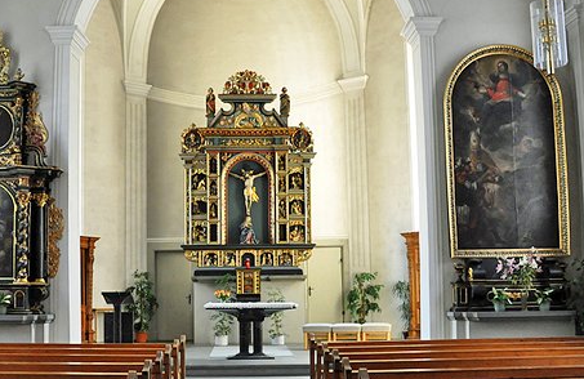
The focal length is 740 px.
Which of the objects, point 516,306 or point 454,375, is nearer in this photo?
point 454,375

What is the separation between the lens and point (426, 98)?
35.0ft

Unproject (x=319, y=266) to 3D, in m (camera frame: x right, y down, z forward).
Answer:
(0.58, 1.67, 16.16)

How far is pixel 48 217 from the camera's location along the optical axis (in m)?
9.98

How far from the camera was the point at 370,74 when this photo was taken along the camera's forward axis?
53.1 feet

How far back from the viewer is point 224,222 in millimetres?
13928

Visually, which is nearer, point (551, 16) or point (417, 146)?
point (551, 16)

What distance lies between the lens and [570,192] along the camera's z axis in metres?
10.5

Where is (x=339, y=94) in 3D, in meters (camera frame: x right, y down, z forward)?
(1.06, -2.13, 16.83)

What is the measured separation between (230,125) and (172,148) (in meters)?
2.98

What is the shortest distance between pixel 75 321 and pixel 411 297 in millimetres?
6635

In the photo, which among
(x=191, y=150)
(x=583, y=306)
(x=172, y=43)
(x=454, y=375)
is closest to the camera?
(x=454, y=375)

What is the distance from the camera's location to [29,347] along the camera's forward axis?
678 cm

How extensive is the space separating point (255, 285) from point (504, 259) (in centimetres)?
443

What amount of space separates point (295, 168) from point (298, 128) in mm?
767

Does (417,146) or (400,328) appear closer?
(417,146)

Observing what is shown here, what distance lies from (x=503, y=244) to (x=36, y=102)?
22.2 ft

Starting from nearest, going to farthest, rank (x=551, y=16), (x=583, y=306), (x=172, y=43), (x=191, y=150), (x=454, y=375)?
(x=454, y=375) → (x=551, y=16) → (x=583, y=306) → (x=191, y=150) → (x=172, y=43)

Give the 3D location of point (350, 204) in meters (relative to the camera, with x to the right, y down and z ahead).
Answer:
(1.26, 0.33, 16.34)

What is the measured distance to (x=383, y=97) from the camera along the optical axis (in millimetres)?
15709

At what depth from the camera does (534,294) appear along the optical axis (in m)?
10.0

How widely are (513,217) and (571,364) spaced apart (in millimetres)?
5192

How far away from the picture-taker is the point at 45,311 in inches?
391
